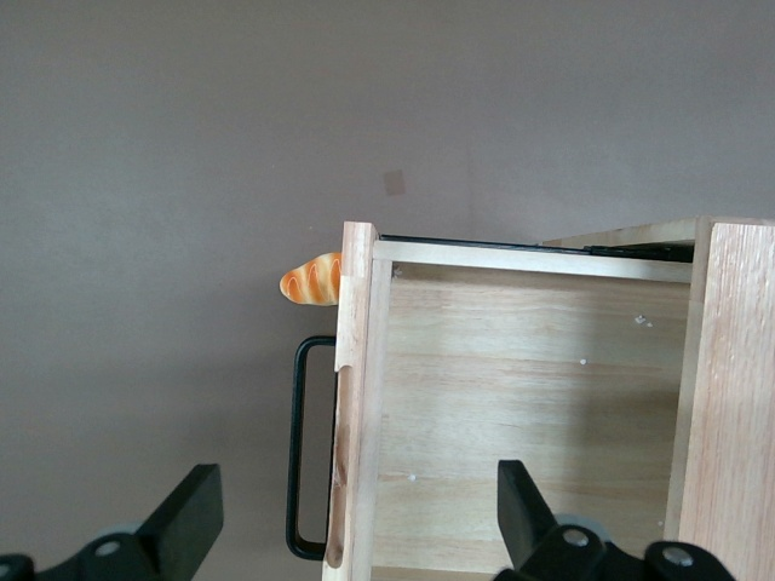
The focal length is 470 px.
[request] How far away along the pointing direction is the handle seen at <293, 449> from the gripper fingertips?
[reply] The handle seen at <293, 449> is 17.2 cm ahead.
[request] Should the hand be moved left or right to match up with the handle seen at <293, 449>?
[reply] For the handle seen at <293, 449>, it's left.
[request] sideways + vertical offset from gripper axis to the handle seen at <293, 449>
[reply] The gripper should go 5.9 cm to the left and 9.0 cm down.
